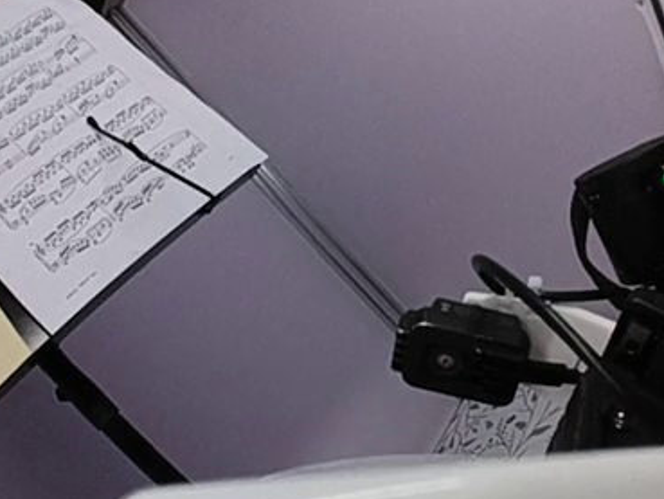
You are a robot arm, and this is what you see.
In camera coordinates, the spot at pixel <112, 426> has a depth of 40.3 cm.
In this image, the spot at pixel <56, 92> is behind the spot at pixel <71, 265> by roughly 6.5 cm.
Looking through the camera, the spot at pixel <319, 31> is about 84.8 cm away.
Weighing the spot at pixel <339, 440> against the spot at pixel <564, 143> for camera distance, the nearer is the spot at pixel <564, 143>.
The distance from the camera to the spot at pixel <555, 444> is 22.4 cm.
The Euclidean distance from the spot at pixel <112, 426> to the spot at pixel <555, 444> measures 30.6 cm.
